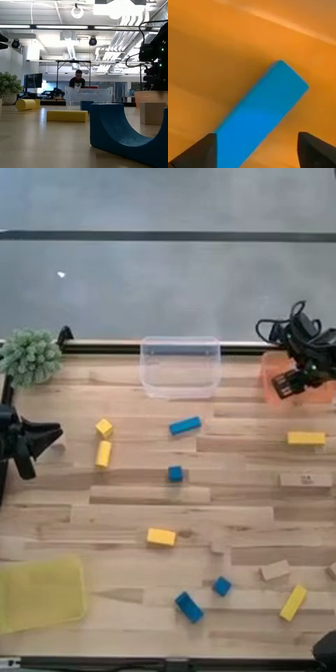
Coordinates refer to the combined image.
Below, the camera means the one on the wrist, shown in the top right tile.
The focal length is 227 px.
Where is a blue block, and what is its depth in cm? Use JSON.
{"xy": [259, 116], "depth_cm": 13.8}
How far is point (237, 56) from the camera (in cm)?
14.7
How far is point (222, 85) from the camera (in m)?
0.15
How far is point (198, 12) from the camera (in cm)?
14.1
